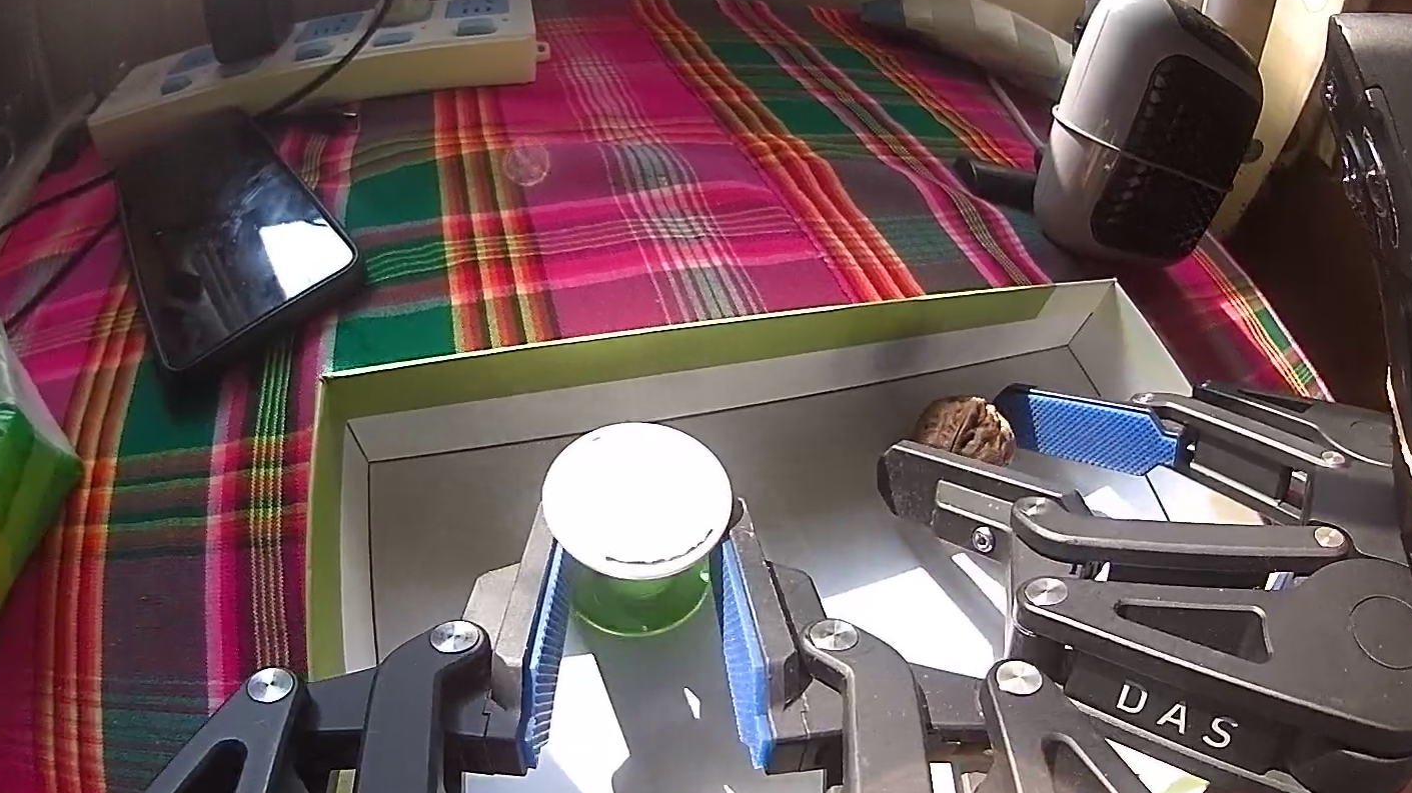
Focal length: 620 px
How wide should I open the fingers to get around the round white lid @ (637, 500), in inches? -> I'd estimate 1.4 inches.
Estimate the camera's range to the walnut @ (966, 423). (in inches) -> Depth: 5.5 inches.
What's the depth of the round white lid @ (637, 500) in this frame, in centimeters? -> 11.0 centimeters or so.
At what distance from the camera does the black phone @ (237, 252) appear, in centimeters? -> 17.7 centimeters or so.
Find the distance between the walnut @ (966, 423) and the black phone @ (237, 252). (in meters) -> roughly 0.229 meters
